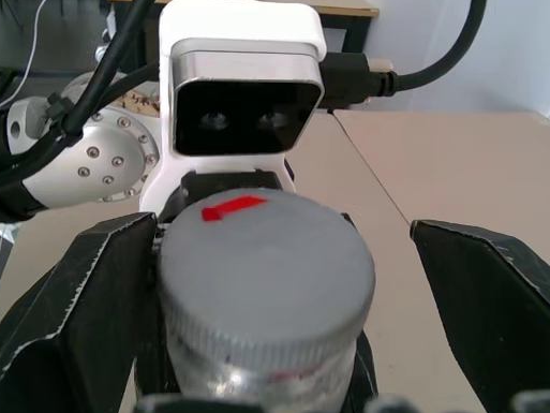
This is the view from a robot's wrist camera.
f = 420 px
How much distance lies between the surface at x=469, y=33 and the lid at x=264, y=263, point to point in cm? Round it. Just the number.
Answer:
12
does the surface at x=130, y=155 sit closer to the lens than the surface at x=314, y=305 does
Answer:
No
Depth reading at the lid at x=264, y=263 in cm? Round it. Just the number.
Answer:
9
